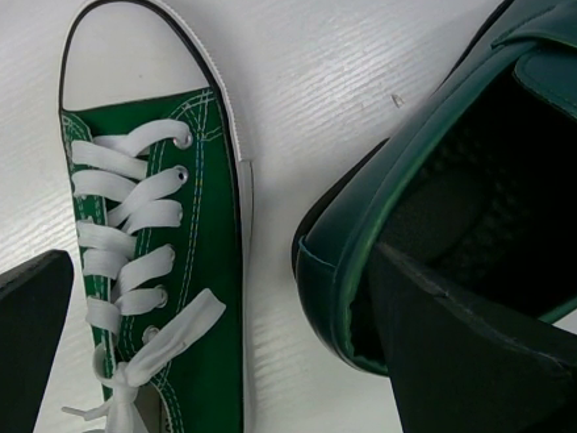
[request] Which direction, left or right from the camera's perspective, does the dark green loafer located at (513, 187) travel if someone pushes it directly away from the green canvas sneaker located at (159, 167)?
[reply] right
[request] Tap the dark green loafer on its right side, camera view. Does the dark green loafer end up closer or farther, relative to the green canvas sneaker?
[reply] closer
